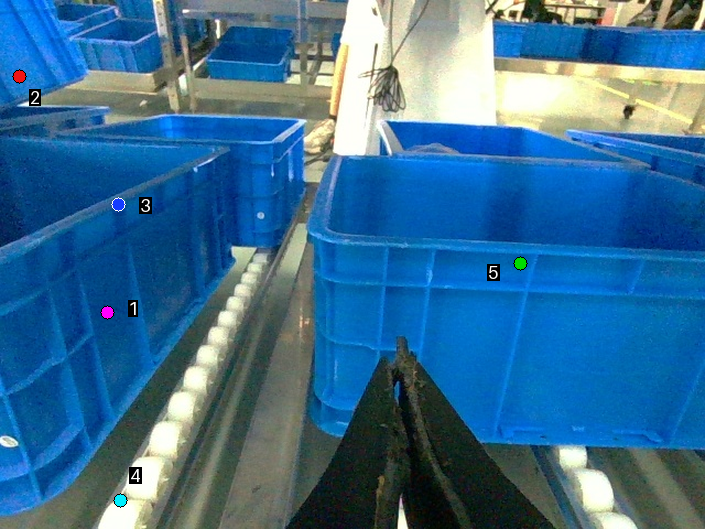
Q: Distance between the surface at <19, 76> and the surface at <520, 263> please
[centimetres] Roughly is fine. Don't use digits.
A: eighty-eight centimetres
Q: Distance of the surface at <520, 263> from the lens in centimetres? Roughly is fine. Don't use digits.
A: twenty-seven centimetres
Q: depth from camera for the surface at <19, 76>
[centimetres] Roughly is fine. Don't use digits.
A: seventy-four centimetres
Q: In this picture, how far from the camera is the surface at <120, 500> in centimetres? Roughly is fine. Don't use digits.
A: twenty-nine centimetres
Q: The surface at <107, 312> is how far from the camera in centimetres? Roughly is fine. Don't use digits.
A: thirty-two centimetres
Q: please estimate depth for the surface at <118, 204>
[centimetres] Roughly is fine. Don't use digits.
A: thirty-two centimetres
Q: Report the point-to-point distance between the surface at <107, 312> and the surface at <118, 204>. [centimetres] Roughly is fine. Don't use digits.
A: eight centimetres
